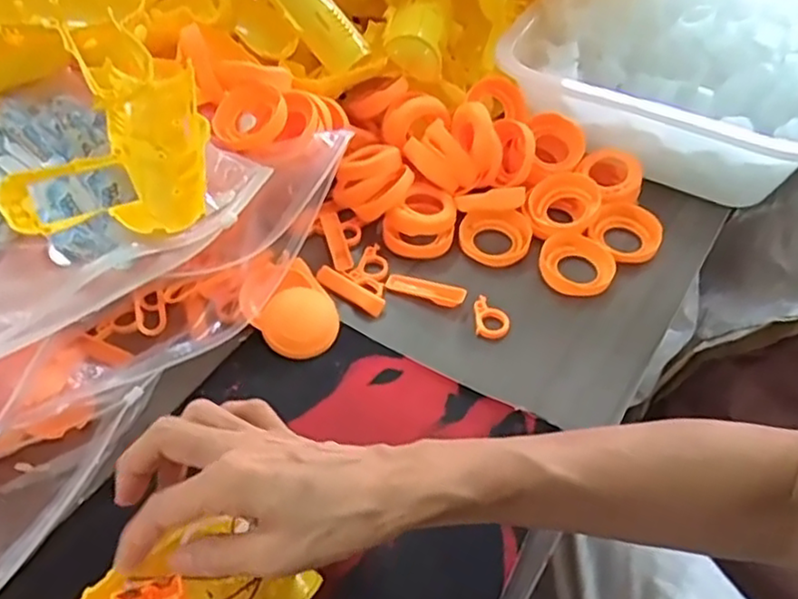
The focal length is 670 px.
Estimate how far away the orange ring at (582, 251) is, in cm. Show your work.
Edges: (538, 265), (616, 265)
True span ≈ 6.3 cm
Span in the image = 616 − 538 = 78 px
Distance = focal length × true span ÷ span in the image = 670 × 6.3 ÷ 78 = 54.1 cm
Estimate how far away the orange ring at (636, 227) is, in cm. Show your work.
Edges: (598, 215), (658, 250)
True span ≈ 5.8 cm
Span in the image = √((658 − 598)² + (250 − 215)²) = 69 px
Distance = focal length × true span ÷ span in the image = 670 × 5.8 ÷ 69 = 56.3 cm
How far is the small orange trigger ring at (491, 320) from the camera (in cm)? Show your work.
Edges: (484, 295), (484, 338)
True span ≈ 3.2 cm
Span in the image = 338 − 295 = 43 px
Distance = focal length × true span ÷ span in the image = 670 × 3.2 ÷ 43 = 49.9 cm
